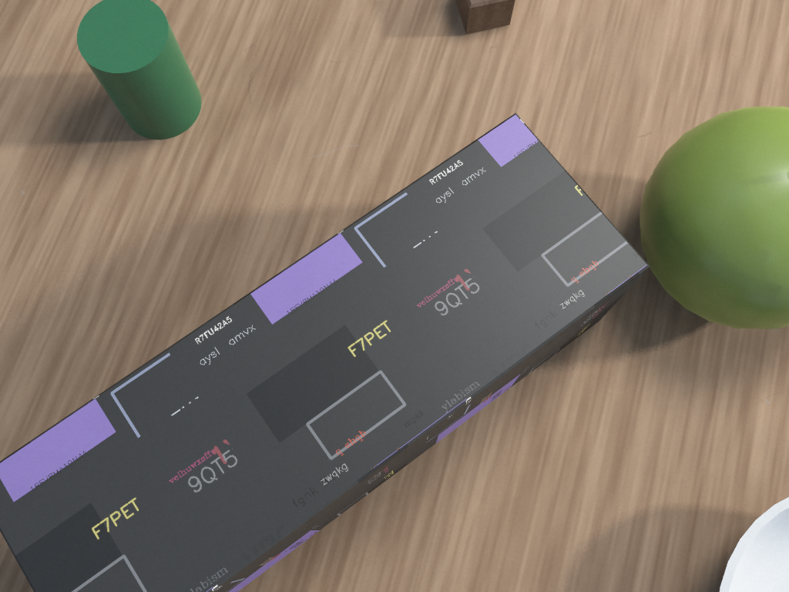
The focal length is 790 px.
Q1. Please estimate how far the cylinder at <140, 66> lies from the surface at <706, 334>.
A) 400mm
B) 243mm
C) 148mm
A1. B

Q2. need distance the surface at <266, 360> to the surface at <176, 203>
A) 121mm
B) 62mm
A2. A

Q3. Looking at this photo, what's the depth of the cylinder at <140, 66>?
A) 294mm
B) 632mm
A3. A

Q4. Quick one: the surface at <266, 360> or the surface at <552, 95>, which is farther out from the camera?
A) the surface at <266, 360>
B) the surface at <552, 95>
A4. B

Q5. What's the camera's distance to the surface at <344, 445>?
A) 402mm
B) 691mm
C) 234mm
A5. C

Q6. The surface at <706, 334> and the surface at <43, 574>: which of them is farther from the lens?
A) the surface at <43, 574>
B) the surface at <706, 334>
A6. B

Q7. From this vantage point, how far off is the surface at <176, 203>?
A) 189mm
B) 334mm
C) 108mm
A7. B

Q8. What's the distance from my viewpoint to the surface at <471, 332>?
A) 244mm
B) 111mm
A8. A

